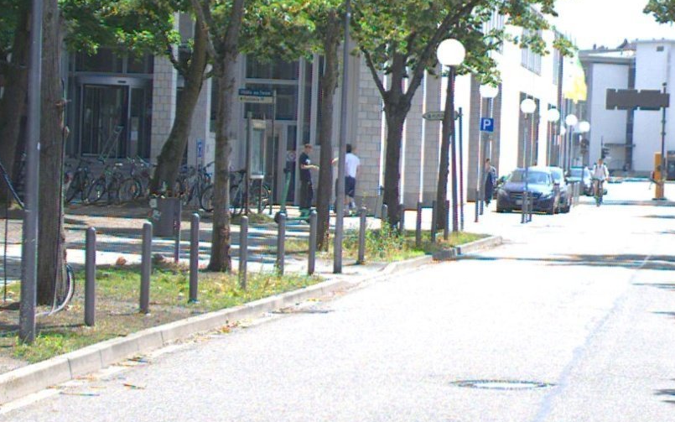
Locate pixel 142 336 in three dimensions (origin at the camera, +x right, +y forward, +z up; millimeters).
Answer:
(-1503, 22260, -958)

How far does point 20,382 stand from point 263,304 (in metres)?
10.1

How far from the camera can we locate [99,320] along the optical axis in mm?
23665

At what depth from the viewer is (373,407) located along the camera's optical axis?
1833cm

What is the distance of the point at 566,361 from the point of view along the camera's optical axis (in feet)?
76.9

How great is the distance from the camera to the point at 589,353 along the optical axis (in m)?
24.3

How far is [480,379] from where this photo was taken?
68.6 feet

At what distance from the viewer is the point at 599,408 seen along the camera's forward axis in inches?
741

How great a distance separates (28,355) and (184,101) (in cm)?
5557

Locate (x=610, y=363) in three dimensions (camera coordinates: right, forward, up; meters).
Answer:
(2.19, 23.07, -1.22)

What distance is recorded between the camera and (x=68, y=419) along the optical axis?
1713 centimetres

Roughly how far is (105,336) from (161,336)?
743 mm

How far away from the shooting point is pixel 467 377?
21.0m

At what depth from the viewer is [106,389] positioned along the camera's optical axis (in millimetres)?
19038

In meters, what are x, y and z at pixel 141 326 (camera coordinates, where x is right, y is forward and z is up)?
(-1.57, 23.07, -0.92)
